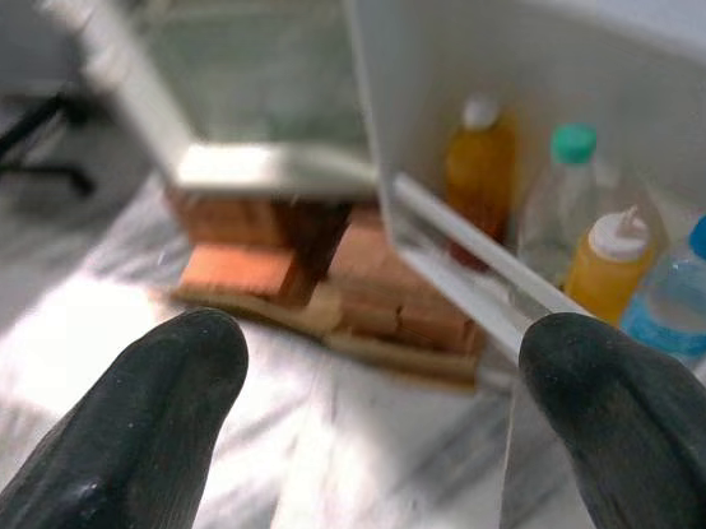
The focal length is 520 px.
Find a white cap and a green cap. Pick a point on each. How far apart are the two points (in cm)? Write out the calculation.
White cap: at (619, 236), depth ≈ 38.9 cm
Green cap: at (574, 140), depth ≈ 37.3 cm
Gap in the image plane ≈ 7.9 cm
Depth gap = 38.9 - 37.3 = 1.6 cm
Straight-line distance = √(gap in the image plane² + depth gap²) = √(7.9² + 1.6²) = 8.1 cm
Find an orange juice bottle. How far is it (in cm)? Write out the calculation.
Location: (481, 159)
Edges: (447, 165), (514, 170)
Apparent span = √((514 - 447)² + (170 - 165)²) = 67 px
True span ≈ 6.1 cm
Depth = focal length × true span / apparent span = 520 × 6.1 / 67 = 47.3 cm
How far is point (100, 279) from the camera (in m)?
1.117
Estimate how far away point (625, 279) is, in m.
0.406
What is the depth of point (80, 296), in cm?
110.2
